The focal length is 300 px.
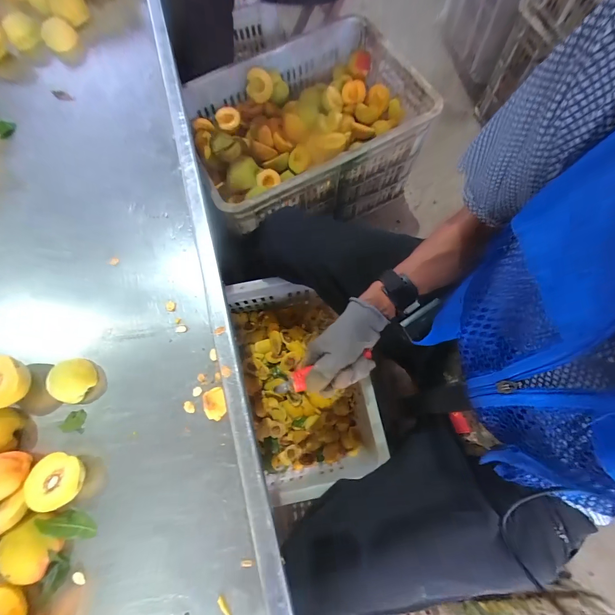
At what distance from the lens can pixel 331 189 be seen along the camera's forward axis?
70.0cm

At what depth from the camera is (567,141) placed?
0.741ft

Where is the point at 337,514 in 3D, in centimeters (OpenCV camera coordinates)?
(4.0, 27.2, 38.3)

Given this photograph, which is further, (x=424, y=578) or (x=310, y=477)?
(x=310, y=477)

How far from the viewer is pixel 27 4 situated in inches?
23.44

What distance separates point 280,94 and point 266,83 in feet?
0.165

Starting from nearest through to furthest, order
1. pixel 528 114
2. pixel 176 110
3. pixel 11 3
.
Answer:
pixel 528 114 → pixel 176 110 → pixel 11 3

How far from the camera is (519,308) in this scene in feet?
0.753

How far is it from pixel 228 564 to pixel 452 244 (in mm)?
456

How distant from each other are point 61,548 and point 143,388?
0.604 feet

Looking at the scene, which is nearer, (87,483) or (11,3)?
(87,483)

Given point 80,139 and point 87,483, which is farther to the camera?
point 80,139

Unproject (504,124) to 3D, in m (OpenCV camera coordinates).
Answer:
(0.183, -0.169, 0.286)

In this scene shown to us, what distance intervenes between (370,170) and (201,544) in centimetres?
76.3

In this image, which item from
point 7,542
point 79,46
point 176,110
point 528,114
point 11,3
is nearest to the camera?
point 528,114

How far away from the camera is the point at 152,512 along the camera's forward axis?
0.328m

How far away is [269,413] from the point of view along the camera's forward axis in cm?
57.1

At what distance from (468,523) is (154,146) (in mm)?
682

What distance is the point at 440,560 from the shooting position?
31.4 centimetres

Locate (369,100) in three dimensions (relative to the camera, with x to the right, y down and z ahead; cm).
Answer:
(15.3, -50.8, 75.7)

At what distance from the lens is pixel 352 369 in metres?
0.393

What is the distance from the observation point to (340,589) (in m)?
0.307

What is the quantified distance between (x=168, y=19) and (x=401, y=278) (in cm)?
83.4
